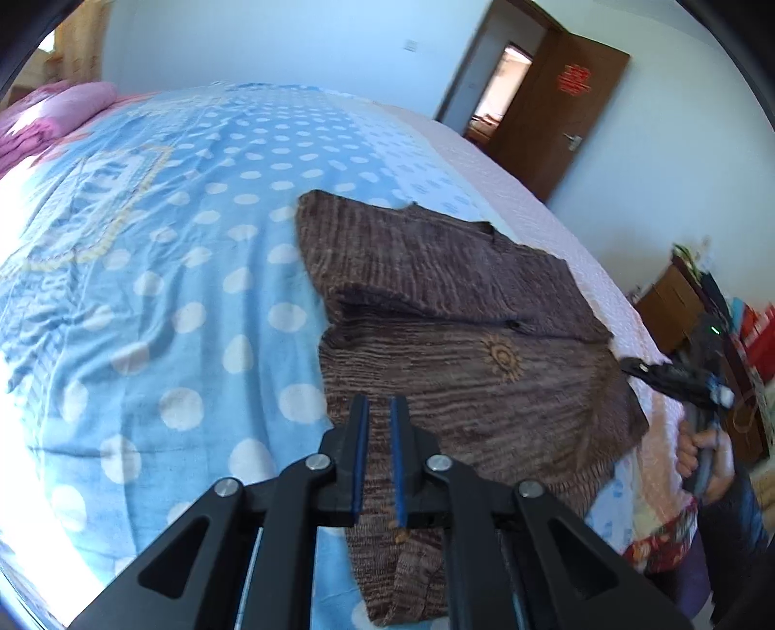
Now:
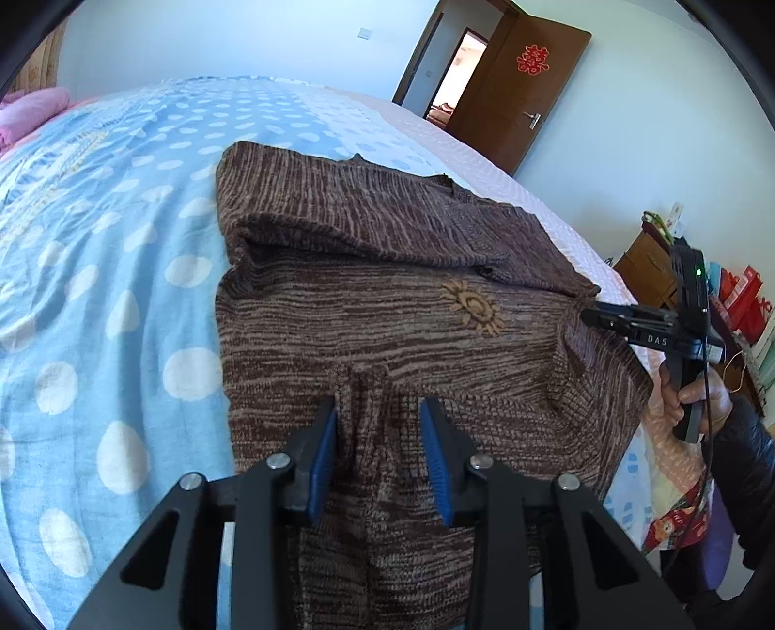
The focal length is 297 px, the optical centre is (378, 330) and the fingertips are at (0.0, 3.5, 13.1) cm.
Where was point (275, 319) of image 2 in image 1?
[363, 367]
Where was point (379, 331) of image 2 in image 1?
[433, 378]
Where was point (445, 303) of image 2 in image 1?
[481, 356]
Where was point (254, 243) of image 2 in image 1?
[345, 303]
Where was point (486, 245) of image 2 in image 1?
[518, 302]
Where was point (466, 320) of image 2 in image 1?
[495, 370]
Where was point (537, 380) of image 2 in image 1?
[543, 418]
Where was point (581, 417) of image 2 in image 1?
[574, 447]
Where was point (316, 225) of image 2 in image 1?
[392, 293]
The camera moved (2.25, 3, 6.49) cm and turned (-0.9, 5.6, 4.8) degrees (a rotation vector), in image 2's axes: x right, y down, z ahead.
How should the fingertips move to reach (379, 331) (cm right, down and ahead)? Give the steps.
Same point in image 1: (433, 378)
Lens distortion: small
With the camera's turn undone = (433, 378) rotated by (0.9, -5.6, -4.8) degrees = (407, 369)
Parallax in y = 369 - 331 = 38 px
Pixels from centre = 369 - 330 = 39 px
Depth = (focal length · move down - pixels from centre · move ahead) / parallax = (297 · 3 - 39 · 6.49) / 38 = (891 - 253.11) / 38 = 637.89 / 38 = 16.8 cm
Right of the camera = (x - centre x) · depth / focal length = (379 - 378) · 16.8 / 297 = 0.1 cm
Down from the camera = (y - centre y) · depth / focal length = (331 - 330) · 16.8 / 297 = 0.1 cm
From the fingertips = (right, down, depth) - fingertips = (0.1, 0.1, 16.8) - (0.0, 3.5, 13.1) = (0.1, -3.4, 3.7) cm
Between the fingers? no
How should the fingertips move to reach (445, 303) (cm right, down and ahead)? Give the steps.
Same point in image 1: (481, 356)
Lens distortion: small
With the camera's turn undone = (481, 356) rotated by (0.9, -5.6, -4.8) degrees = (451, 343)
Parallax in y = 343 - 303 = 40 px
Pixels from centre = 343 - 330 = 13 px
Depth = (focal length · move down - pixels from centre · move ahead) / parallax = (297 · 3 - 13 · 6.49) / 40 = (891 - 84.37) / 40 = 806.63 / 40 = 20.2 cm
Right of the camera = (x - centre x) · depth / focal length = (445 - 378) · 20.2 / 297 = 4.6 cm
Down from the camera = (y - centre y) · depth / focal length = (303 - 330) · 20.2 / 297 = -1.8 cm
From the fingertips = (right, down, depth) - fingertips = (4.6, -1.8, 20.2) - (0.0, 3.5, 13.1) = (4.6, -5.3, 7.1) cm
Between the fingers? no
